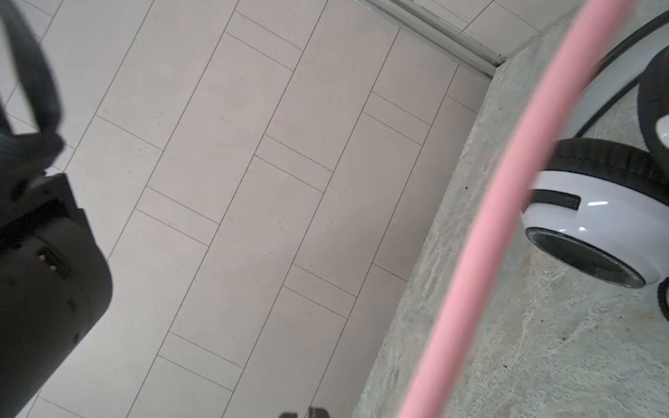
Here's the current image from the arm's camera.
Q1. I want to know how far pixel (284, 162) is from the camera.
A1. The distance from the camera to pixel (284, 162) is 63.0 centimetres.

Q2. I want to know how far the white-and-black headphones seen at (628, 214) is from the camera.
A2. The distance from the camera to the white-and-black headphones seen at (628, 214) is 20.9 centimetres.

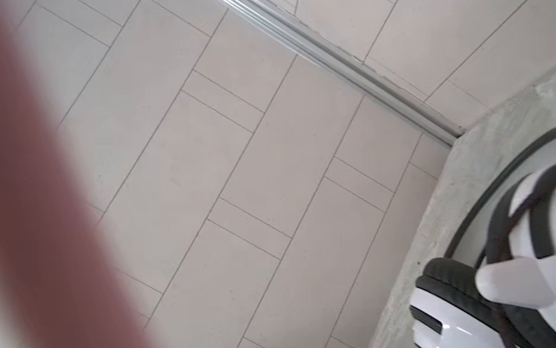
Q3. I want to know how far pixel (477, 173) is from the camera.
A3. The distance from the camera to pixel (477, 173) is 48.6 centimetres.

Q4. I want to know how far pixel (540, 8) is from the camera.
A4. The distance from the camera to pixel (540, 8) is 42.3 centimetres.

